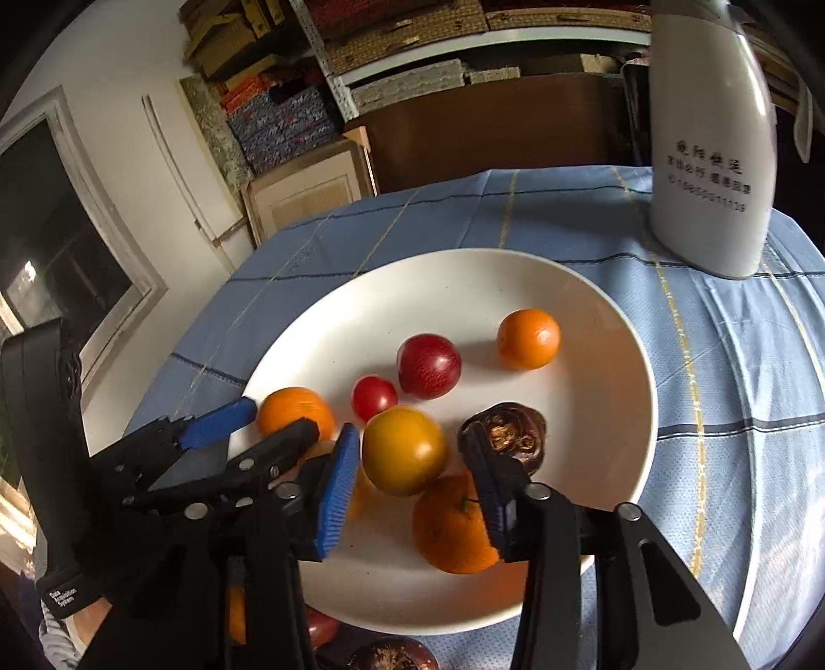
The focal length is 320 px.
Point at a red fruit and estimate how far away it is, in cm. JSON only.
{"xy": [428, 361], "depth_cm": 17.4}
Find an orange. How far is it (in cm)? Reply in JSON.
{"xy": [528, 340], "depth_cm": 16.7}
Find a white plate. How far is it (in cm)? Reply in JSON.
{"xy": [594, 396], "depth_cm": 15.4}
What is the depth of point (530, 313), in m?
0.17
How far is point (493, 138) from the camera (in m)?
0.82
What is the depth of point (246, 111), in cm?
96.7
